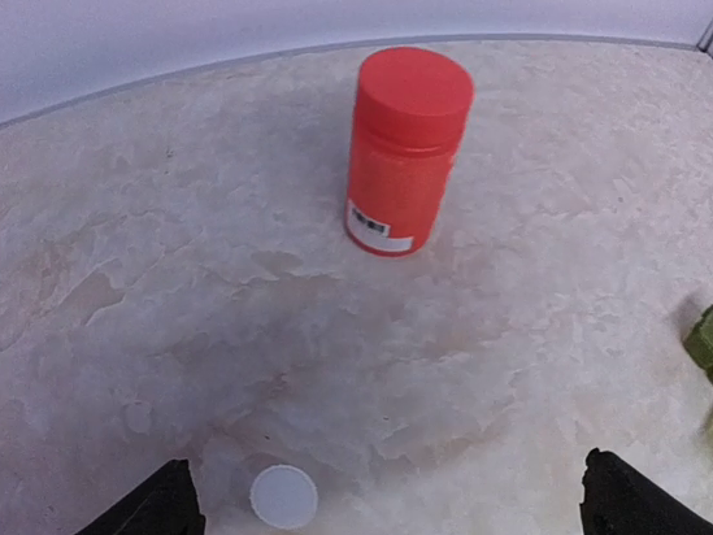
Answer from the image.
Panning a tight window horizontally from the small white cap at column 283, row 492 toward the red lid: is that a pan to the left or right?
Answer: Right
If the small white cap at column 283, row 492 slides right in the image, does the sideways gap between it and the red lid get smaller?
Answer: Yes
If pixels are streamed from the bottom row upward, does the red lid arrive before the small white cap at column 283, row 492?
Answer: No
